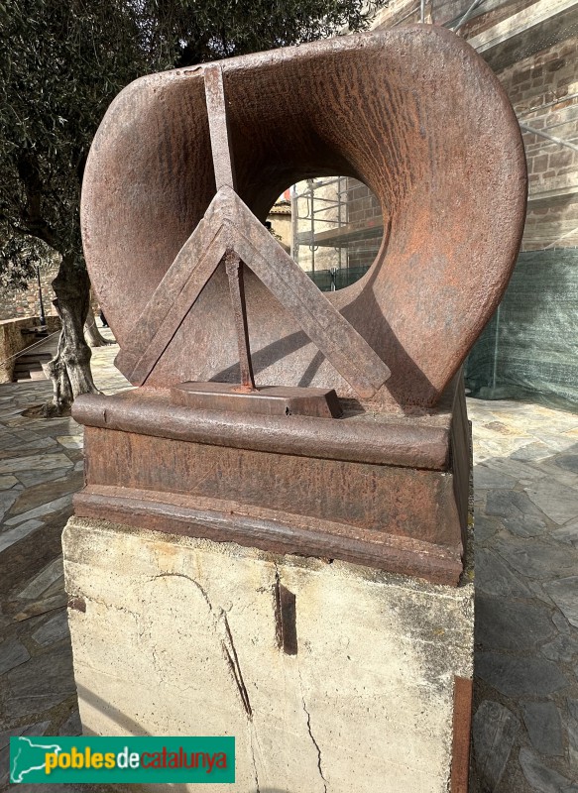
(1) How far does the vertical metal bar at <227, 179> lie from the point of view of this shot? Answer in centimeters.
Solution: Approx. 108.6 cm.
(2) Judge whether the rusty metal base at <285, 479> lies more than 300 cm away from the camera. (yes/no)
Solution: No.
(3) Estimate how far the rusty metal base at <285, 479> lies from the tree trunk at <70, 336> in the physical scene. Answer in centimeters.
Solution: Approx. 376.7 cm.
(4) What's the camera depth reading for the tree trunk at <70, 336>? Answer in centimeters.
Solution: Approx. 440.3 cm.
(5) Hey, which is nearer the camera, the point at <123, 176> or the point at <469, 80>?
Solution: The point at <469, 80>.
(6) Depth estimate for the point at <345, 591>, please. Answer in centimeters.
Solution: Approx. 106.4 cm.
